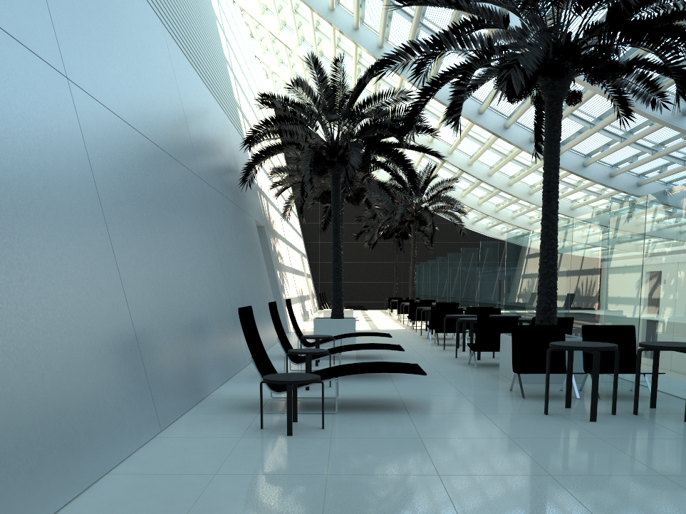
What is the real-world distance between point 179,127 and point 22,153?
5809mm

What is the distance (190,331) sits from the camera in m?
7.71

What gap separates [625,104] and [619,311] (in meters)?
3.98

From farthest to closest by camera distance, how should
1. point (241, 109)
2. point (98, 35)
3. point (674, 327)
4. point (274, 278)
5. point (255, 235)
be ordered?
1. point (241, 109)
2. point (274, 278)
3. point (255, 235)
4. point (674, 327)
5. point (98, 35)

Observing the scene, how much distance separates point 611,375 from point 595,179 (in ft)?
45.2

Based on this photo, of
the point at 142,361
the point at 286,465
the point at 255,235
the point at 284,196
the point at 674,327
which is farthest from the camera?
the point at 284,196

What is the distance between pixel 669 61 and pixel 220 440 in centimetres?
705

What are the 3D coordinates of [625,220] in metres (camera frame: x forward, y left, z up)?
(8.91, -3.95, 0.49)

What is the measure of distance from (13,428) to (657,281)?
790 centimetres

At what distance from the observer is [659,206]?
8.54 meters

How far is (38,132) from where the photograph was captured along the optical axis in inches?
194

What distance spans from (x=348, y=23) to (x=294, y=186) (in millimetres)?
19160

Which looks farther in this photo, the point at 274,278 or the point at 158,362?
the point at 274,278

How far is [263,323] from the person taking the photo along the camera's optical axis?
45.9ft

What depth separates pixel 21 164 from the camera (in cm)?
449

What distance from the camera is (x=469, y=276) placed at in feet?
66.3

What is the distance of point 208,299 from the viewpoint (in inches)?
360

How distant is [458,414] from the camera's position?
258 inches

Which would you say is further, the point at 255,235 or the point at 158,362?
the point at 255,235

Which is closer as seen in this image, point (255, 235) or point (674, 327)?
point (674, 327)

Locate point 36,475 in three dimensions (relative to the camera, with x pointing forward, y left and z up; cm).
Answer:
(348, 180, -127)

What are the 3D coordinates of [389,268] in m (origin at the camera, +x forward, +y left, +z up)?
(39.82, -2.93, -0.77)

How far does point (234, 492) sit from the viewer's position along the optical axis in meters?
3.94
